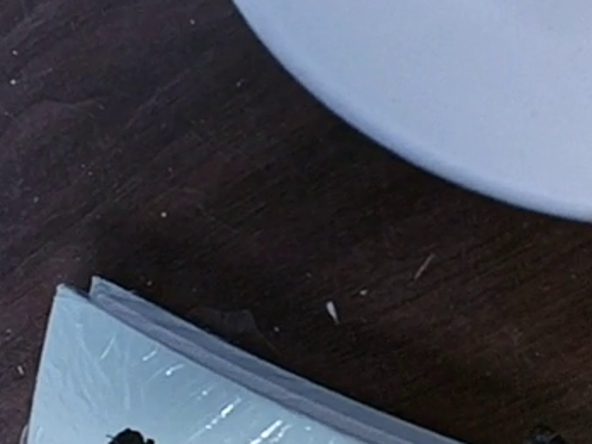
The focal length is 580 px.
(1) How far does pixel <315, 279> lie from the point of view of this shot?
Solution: Roughly 13.5 cm from the viewpoint.
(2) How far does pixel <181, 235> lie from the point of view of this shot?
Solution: Roughly 14.6 cm from the viewpoint.
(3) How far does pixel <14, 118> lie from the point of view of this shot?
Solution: Roughly 16.4 cm from the viewpoint.
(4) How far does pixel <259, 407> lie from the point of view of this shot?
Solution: Roughly 11.9 cm from the viewpoint.
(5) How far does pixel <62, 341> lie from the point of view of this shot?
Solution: Roughly 13.6 cm from the viewpoint.
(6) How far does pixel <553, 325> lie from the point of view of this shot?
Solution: Roughly 11.8 cm from the viewpoint.
